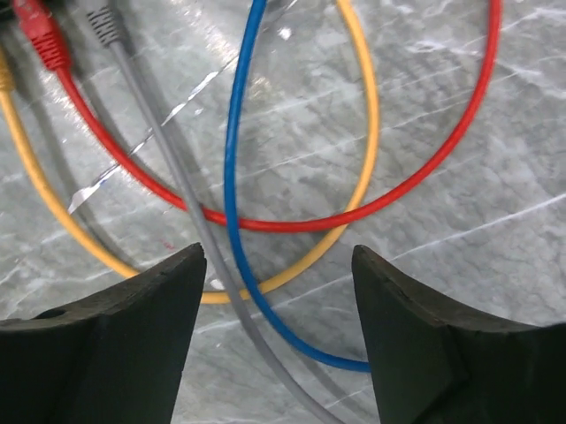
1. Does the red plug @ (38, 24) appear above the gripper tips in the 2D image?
Yes.
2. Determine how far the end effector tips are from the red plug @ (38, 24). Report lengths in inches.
I estimate 5.9 inches.
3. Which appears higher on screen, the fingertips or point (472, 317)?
The fingertips are higher in the camera image.
